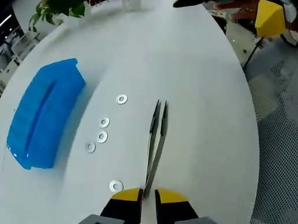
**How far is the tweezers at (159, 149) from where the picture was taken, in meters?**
About 0.132 m.

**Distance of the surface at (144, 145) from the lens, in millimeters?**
The surface at (144, 145) sits about 135 mm away.

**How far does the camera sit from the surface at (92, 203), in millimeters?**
Around 103 mm.

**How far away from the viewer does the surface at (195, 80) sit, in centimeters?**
About 17.8 cm from the camera.

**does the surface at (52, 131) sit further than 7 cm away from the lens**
Yes.

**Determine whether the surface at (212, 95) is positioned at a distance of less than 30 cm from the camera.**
Yes.

